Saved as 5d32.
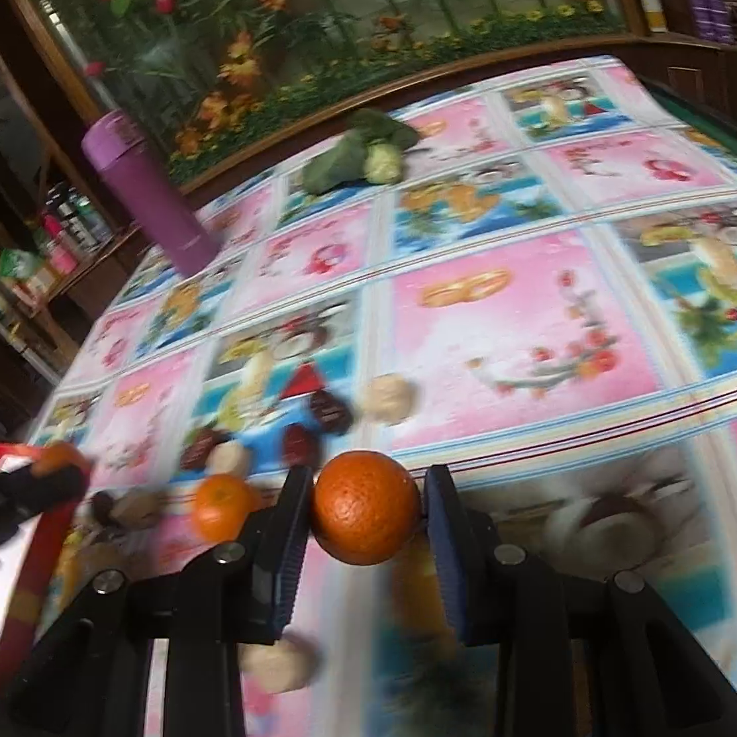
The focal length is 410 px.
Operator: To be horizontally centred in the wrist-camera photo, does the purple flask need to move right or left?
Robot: right
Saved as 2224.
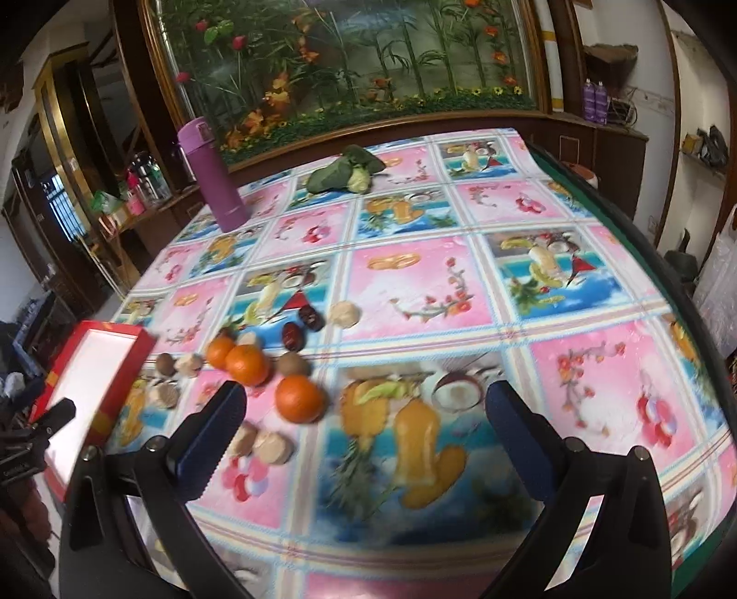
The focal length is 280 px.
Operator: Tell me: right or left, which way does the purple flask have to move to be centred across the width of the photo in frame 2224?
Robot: right
